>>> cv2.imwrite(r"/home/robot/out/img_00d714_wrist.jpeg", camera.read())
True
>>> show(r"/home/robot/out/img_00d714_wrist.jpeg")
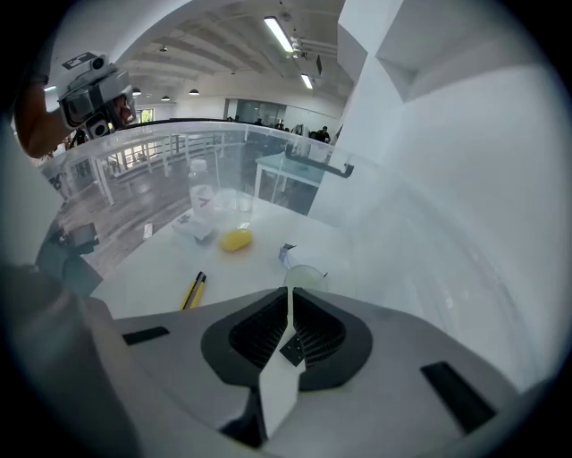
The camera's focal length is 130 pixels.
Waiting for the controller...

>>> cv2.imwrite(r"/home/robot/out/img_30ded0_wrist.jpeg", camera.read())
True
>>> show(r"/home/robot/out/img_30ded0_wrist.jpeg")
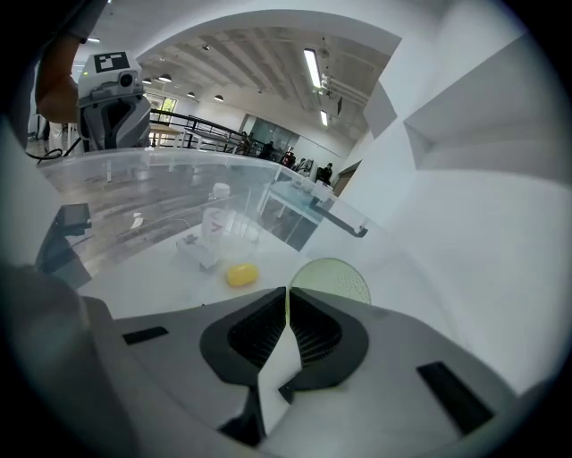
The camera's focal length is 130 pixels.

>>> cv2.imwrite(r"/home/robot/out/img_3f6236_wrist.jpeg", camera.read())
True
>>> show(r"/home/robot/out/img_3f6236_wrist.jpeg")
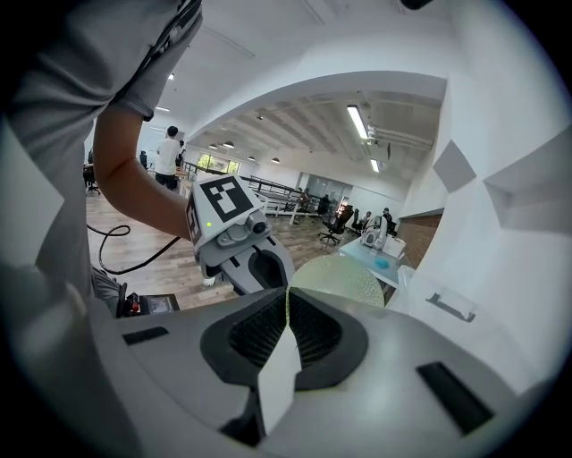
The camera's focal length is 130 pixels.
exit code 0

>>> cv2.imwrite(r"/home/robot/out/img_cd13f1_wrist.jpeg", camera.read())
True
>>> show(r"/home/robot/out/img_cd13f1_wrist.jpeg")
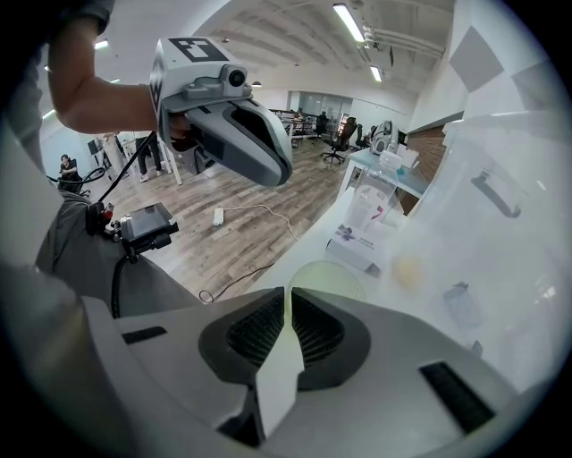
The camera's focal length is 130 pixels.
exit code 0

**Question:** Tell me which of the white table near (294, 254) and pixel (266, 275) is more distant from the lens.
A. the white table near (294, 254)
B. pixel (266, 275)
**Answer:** A

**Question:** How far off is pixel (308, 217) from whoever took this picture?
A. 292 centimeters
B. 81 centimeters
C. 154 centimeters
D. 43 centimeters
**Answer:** C

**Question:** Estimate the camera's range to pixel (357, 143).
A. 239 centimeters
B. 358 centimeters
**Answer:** B

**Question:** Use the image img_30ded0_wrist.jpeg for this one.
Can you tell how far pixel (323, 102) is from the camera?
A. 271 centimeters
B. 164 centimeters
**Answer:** A

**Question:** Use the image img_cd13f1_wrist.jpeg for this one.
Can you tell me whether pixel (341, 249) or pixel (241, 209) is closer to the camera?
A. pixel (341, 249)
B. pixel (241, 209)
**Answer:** A

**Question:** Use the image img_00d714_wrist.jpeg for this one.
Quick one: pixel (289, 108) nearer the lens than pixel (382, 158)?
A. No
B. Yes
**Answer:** A

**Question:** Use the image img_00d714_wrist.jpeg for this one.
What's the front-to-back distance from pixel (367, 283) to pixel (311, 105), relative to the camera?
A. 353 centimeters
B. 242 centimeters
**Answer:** A

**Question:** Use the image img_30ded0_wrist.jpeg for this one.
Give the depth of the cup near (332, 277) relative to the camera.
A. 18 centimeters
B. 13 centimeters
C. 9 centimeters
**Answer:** B

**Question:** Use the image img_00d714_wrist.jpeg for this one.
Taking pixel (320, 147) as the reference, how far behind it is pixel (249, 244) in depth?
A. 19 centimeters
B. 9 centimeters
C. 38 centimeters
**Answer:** B

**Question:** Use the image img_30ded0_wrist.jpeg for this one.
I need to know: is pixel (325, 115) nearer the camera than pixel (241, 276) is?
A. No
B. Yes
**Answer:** A

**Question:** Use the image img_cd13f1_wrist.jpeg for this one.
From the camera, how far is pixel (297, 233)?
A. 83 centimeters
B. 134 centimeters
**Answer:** B

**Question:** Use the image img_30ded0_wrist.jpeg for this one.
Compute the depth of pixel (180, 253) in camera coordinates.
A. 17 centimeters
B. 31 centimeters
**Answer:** B

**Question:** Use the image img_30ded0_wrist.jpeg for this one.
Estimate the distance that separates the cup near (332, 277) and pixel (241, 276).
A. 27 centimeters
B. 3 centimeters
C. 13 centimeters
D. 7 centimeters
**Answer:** A

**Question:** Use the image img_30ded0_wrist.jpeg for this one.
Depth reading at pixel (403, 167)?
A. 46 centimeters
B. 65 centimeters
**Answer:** A

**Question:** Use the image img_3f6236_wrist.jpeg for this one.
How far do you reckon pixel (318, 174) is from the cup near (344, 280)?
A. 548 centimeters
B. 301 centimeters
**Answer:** A

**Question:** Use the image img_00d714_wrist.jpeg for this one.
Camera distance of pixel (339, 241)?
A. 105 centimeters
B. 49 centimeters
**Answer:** B

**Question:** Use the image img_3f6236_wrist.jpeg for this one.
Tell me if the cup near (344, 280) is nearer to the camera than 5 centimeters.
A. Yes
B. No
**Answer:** B

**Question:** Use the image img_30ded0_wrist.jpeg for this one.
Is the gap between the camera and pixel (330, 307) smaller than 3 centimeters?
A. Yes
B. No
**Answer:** B

